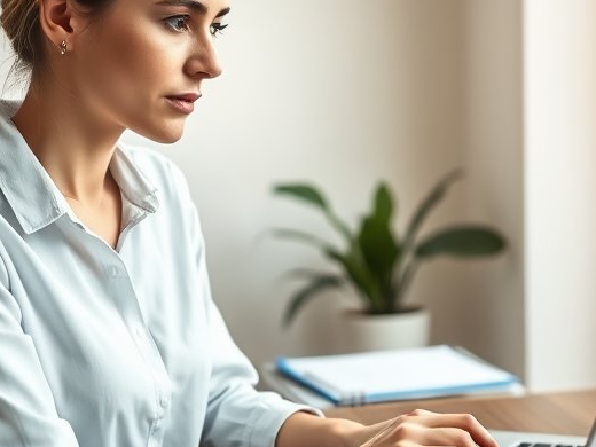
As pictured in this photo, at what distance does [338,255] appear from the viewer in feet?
11.0

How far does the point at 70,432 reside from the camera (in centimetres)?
102

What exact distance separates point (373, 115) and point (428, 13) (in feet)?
1.22

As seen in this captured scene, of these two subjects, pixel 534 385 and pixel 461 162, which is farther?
pixel 461 162

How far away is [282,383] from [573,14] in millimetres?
1738

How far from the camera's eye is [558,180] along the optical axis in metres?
3.16

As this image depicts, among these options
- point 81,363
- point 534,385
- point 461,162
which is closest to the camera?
point 81,363

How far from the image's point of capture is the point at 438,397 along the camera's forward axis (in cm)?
160

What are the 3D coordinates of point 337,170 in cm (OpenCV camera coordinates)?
(13, -17, 371)

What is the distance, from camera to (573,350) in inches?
126

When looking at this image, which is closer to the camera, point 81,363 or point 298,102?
point 81,363

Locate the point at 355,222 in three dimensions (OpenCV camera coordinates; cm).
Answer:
(19, 0, 372)

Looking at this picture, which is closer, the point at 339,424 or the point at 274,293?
the point at 339,424

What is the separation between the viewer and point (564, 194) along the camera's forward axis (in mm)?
3169

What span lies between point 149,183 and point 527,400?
1.80 feet

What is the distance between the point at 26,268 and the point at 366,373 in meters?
0.70

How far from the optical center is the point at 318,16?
3659mm

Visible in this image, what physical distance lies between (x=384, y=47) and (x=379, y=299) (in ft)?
2.76

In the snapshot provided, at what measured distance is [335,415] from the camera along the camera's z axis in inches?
55.1

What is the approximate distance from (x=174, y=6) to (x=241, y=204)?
8.02ft

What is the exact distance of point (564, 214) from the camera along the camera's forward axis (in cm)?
317

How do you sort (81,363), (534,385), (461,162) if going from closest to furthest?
(81,363) < (534,385) < (461,162)

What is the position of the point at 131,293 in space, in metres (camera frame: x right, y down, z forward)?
(-0.17, 0.07, 1.20)
